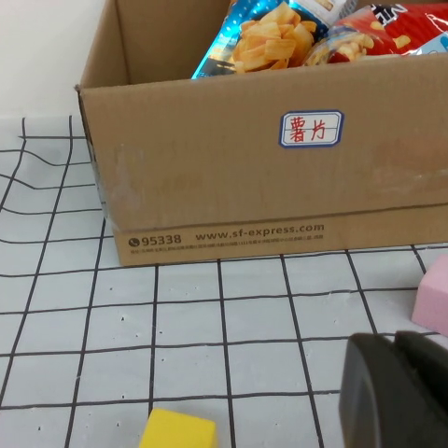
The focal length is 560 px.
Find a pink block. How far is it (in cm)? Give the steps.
Position in the image: (441, 302)
Edges: (439, 257), (439, 332)
Size in the image = 332 - 257 = 75 px
Actual size ≈ 4.9 cm
Distance from the camera = focal length · actual size / size in the image = 560 · 4.9 / 75 = 36.6 cm
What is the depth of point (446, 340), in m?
0.36
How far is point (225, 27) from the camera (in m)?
0.44
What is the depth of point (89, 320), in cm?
41.1
